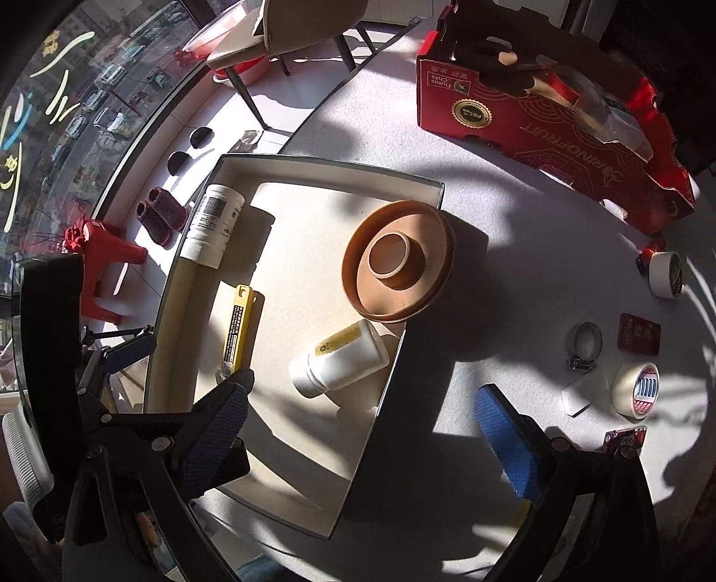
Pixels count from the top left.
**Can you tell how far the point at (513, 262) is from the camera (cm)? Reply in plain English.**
Relative to the camera, the point at (513, 262) sits at a depth of 19.8 cm.

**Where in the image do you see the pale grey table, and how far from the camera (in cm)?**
(514, 278), 19.7 cm

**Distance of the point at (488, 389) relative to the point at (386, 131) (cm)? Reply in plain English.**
Going straight from the point at (386, 131) to the point at (488, 389) covers 24.1 cm.

